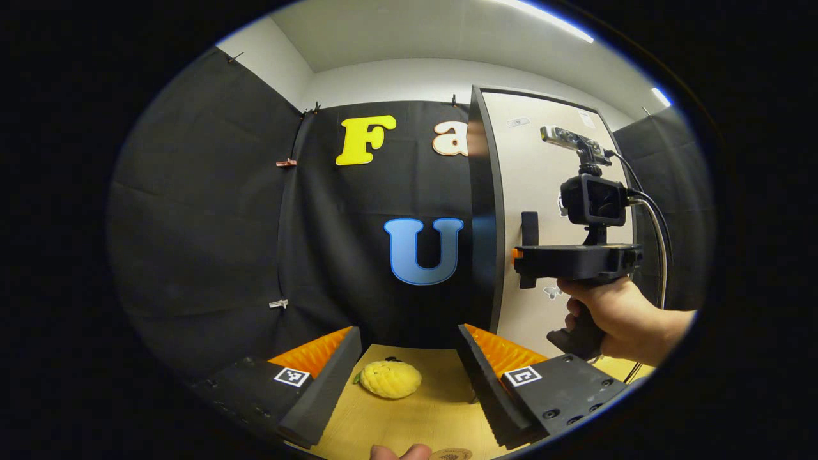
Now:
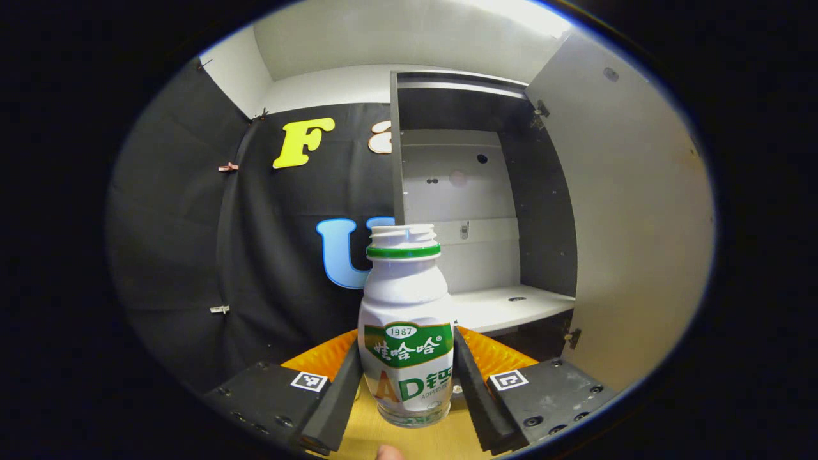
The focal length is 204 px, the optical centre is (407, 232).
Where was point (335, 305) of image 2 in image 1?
[400, 300]
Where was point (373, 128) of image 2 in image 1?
[435, 128]
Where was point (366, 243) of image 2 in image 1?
[433, 242]
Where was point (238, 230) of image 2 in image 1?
[299, 227]
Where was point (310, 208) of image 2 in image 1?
[377, 207]
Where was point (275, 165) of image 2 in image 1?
[337, 162]
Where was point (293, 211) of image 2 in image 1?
[359, 210]
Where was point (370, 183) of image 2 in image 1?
[436, 184]
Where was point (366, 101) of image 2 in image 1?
[425, 99]
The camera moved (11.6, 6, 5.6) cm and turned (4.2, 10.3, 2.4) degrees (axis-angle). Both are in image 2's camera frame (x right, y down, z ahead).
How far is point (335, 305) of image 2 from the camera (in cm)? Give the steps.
In image 1: (400, 300)
Lens distortion: too large to triangulate
Depth ≈ 70.8 cm
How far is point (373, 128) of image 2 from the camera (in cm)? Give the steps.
In image 1: (435, 128)
Lens distortion: too large to triangulate
Depth ≈ 86.0 cm
